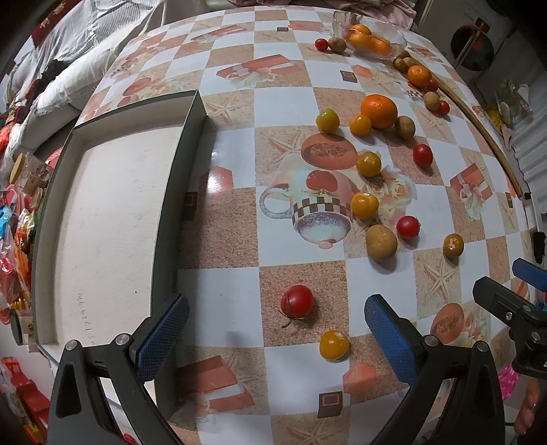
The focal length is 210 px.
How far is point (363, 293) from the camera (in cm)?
14.9
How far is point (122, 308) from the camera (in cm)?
14.1
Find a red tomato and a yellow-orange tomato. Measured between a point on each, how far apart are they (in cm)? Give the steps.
Red tomato: at (407, 226), depth ≈ 14.5 cm
Yellow-orange tomato: at (365, 204), depth ≈ 14.5 cm
Gap in the image plane ≈ 4.2 cm
Depth gap = 14.5 − 14.5 = 0.0 cm
Straight-line distance = √(gap in the image plane² + depth gap²) = √(4.2² + 0.0²) = 4.2 cm
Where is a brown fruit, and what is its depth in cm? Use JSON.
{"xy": [380, 240], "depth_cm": 13.6}
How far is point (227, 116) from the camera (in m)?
0.18
